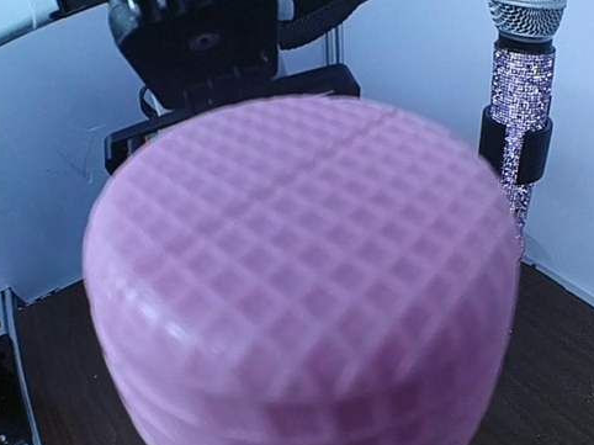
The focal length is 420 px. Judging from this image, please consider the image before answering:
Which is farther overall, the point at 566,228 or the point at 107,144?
the point at 566,228

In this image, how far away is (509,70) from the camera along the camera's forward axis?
222mm

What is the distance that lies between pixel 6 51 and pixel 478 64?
0.69 meters

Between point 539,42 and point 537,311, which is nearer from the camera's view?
point 539,42

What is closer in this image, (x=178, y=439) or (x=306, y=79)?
(x=178, y=439)

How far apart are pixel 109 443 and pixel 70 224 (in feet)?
1.26

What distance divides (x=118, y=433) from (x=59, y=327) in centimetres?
21.6

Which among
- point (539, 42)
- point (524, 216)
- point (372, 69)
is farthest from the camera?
point (372, 69)

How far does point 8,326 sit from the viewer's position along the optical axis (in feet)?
1.79

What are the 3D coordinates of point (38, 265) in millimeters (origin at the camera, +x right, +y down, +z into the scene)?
(-453, 77, 637)

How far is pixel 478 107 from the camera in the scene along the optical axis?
0.59 meters

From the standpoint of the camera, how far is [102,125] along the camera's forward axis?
0.60 meters

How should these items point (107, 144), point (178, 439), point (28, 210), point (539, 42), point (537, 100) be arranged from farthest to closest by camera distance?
point (28, 210) > point (537, 100) > point (539, 42) > point (107, 144) > point (178, 439)

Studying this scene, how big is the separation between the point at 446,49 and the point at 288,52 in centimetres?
29.9

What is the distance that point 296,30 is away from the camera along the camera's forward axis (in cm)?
19.4

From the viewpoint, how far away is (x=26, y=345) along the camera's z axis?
51.5cm

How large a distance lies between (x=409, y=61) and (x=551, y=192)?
1.060ft

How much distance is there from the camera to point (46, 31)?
48.0cm

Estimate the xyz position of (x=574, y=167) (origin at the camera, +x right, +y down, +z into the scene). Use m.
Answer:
(0.388, -0.076, 0.492)

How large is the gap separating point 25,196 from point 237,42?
62.8 cm

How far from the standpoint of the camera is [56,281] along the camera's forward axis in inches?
26.36

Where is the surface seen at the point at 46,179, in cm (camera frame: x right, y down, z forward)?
(-40.1, -6.7, 58.4)

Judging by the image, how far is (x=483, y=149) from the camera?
268mm
